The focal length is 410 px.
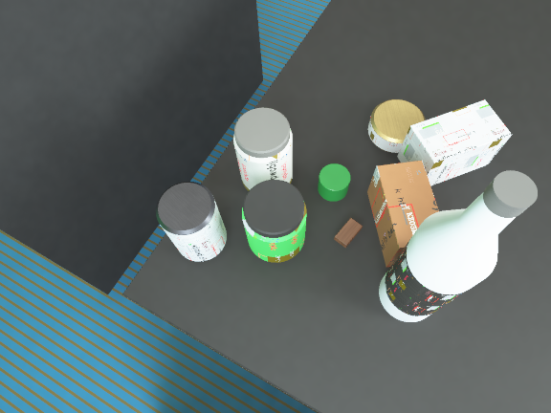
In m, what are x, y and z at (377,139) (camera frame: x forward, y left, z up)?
(0.649, -0.159, 0.106)

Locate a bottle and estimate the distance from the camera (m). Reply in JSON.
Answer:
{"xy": [453, 249], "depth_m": 0.357}

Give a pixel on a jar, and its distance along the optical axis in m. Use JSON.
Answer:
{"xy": [263, 146], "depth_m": 0.524}

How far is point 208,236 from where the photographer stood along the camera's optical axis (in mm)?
526

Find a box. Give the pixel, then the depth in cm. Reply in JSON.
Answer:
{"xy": [400, 205], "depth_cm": 53.5}

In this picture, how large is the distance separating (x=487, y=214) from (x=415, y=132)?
0.295 m

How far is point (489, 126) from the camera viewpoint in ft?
1.899

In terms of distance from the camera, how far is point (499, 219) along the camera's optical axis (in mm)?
304

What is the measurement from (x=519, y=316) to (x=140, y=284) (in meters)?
0.516

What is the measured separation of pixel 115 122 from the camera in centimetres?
94.3

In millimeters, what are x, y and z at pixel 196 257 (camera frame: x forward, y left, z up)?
(571, 110, -71)

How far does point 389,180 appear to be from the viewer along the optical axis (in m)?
0.551

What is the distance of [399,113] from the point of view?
65.1 centimetres

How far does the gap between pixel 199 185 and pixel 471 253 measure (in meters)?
0.319

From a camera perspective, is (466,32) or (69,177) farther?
(69,177)

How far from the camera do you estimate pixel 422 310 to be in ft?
1.566

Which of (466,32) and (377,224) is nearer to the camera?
(377,224)

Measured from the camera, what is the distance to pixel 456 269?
366 millimetres

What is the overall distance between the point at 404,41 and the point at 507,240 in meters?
0.405

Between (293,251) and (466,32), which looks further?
(466,32)
